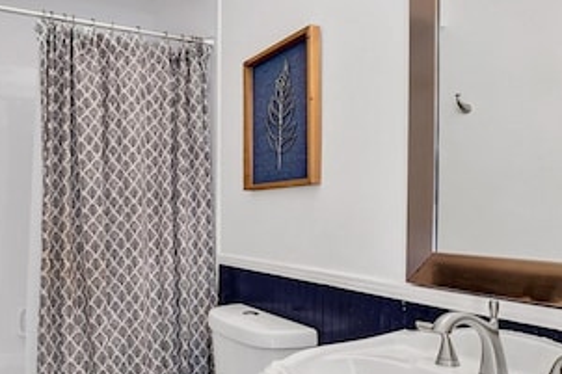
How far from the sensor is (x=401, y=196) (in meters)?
1.31

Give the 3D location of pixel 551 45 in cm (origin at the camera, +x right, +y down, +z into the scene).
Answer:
(48, -26, 104)

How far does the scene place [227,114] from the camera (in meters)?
2.02

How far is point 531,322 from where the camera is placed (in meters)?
1.02

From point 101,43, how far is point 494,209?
4.66ft

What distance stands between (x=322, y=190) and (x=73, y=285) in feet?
3.05

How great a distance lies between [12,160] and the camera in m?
2.48

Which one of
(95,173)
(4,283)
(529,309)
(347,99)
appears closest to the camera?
(529,309)

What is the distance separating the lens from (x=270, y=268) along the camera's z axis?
1745 mm

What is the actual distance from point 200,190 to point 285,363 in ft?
3.72

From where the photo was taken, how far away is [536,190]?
1054 mm

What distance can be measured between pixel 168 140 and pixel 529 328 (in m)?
1.37

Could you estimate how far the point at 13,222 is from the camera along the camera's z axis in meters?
2.47

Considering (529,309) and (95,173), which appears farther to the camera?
(95,173)

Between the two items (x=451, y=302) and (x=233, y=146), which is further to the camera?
(x=233, y=146)

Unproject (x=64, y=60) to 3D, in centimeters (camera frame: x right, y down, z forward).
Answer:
(-79, -46, 177)

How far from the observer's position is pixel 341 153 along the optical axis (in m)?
1.49

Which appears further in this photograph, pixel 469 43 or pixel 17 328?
pixel 17 328

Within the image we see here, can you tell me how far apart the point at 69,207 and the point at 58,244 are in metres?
0.14

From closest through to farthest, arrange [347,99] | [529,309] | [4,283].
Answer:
[529,309], [347,99], [4,283]

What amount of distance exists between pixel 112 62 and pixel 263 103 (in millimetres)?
593

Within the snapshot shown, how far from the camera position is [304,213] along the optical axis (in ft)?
5.29

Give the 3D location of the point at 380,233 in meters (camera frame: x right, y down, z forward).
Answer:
(0.24, 0.12, 1.35)
